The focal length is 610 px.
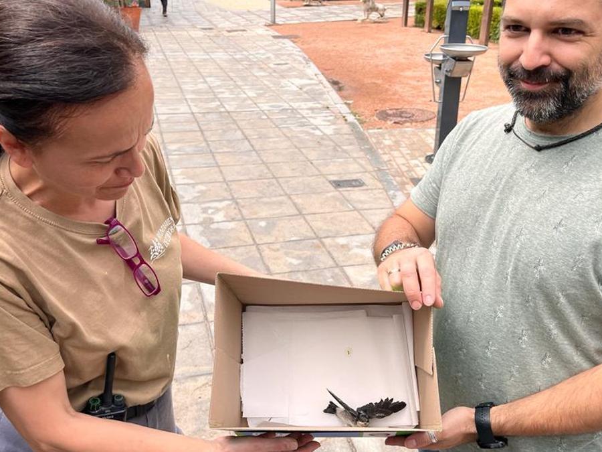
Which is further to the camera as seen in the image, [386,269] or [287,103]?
[287,103]

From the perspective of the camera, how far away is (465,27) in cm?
526

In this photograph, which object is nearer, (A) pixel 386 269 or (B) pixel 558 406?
(B) pixel 558 406

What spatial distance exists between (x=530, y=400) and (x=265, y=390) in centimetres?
58

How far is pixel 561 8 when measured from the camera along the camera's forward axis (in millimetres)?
1297

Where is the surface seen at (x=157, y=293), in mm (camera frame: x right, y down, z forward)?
(-329, 155, 1393)

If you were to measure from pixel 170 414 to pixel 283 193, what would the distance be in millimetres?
3969

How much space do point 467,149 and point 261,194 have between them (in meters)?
3.98

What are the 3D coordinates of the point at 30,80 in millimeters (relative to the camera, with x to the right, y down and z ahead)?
(-460, -248, 1027)

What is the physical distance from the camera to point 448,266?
5.20 ft

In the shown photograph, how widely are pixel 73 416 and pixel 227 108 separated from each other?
7.67 m

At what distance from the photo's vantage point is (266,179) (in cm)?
588

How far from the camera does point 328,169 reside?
6.19m

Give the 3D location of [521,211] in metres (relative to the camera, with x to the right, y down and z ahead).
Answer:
(0.50, -0.03, 1.40)

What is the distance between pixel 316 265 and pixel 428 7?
14328 mm

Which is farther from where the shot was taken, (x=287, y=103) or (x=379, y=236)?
(x=287, y=103)

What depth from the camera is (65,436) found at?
3.84 ft

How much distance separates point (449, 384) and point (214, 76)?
10053mm

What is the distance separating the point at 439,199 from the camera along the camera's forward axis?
1.70 meters

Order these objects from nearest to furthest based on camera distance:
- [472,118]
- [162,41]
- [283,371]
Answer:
1. [283,371]
2. [472,118]
3. [162,41]

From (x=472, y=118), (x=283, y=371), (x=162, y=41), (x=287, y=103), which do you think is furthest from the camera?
(x=162, y=41)

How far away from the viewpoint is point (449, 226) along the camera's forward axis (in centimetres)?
159

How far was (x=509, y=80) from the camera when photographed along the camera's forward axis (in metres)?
1.46
